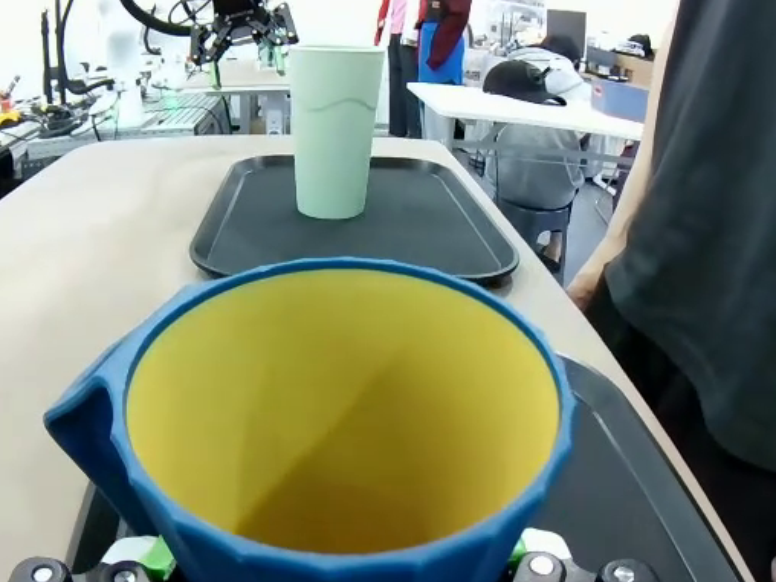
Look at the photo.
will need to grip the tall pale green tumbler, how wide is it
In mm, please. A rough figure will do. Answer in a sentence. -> From the image, the width of the tall pale green tumbler is estimated at 73 mm.
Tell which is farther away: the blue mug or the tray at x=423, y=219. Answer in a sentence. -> Of the blue mug and the tray at x=423, y=219, the more remote from the camera is the tray.
